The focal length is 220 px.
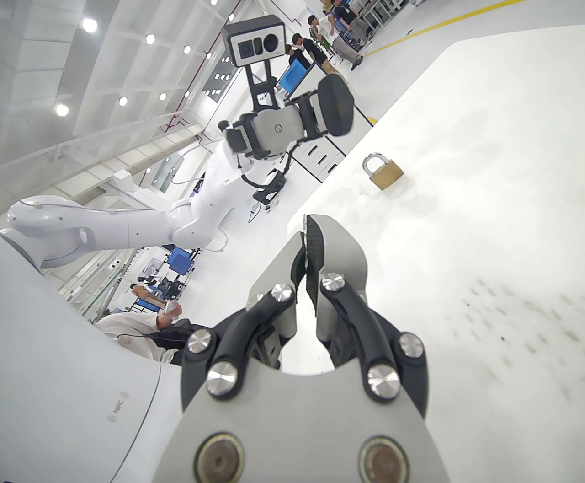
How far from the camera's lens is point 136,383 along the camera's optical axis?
31.2 cm

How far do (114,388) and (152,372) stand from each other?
0.205 feet

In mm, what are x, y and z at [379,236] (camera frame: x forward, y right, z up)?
(315, 125, -12)

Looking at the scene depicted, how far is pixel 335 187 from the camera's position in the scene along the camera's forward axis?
547mm

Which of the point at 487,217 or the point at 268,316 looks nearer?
the point at 268,316

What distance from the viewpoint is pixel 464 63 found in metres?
0.376

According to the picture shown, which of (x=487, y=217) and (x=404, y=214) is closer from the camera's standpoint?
(x=487, y=217)

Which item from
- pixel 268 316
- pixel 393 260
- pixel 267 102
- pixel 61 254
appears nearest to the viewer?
pixel 268 316

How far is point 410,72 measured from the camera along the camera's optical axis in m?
2.283

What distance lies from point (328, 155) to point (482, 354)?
6.928 feet

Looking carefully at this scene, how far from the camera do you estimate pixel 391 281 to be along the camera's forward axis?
25.0cm

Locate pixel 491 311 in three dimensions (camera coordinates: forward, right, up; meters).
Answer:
(0.157, 0.151, -0.064)

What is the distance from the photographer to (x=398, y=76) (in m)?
2.517

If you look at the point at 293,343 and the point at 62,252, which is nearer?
the point at 293,343

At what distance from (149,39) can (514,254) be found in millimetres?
5526

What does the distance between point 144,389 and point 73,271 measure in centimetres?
573.0

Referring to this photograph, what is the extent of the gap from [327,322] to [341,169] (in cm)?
54.4

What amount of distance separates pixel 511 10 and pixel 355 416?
283.4 centimetres

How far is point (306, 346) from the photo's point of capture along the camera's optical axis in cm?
30.6

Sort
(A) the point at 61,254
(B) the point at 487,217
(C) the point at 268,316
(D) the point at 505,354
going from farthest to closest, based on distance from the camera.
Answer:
(A) the point at 61,254, (B) the point at 487,217, (D) the point at 505,354, (C) the point at 268,316

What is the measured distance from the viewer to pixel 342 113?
0.216 metres

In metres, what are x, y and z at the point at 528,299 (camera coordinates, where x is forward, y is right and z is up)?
(0.142, 0.167, -0.051)

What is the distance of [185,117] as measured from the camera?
550.4cm
